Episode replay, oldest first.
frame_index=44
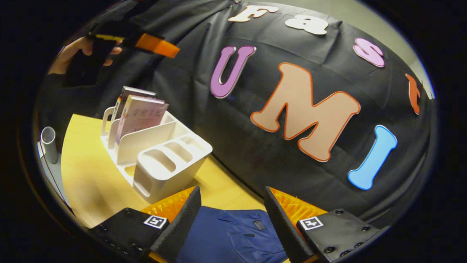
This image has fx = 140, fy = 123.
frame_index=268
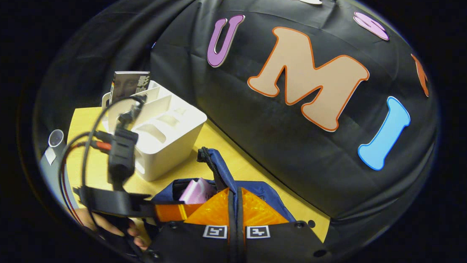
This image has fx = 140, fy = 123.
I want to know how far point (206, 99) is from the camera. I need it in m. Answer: The depth is 0.692 m.
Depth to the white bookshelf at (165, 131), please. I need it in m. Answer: Looks like 0.326 m.
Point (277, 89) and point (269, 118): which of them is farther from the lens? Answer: Point (269, 118) lies farther out.
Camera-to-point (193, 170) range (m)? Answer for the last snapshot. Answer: Maybe 0.446 m.
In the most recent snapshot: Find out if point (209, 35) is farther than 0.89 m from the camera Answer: no
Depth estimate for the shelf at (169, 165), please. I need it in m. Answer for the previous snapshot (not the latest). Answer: Somewhere near 0.311 m.
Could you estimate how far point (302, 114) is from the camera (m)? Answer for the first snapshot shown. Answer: It's about 0.441 m away.
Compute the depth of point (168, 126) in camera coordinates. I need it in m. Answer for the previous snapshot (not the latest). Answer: I'd estimate 0.466 m.
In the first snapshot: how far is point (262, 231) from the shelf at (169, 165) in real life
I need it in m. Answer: Roughly 0.404 m in a straight line.
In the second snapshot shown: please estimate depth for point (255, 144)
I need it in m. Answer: That's 0.607 m.
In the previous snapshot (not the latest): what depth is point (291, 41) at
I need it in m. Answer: Close to 0.411 m.
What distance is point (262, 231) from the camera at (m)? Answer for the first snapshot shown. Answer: Point (262, 231) sits about 0.346 m away.
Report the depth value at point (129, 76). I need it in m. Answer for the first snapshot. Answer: Point (129, 76) sits about 0.666 m away.
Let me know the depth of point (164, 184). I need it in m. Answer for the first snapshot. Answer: Somewhere near 0.248 m.
